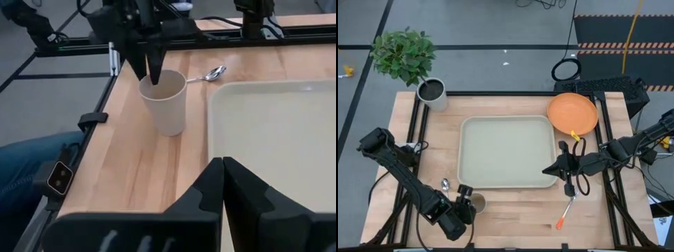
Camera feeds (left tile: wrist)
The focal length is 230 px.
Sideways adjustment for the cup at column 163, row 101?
Maybe 6.5 centimetres to the left.
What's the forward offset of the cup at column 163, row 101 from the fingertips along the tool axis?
Estimated 24.6 centimetres.
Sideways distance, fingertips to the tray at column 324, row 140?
Estimate: 21.0 centimetres to the right.
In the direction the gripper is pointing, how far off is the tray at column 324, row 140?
Roughly 26.8 centimetres.
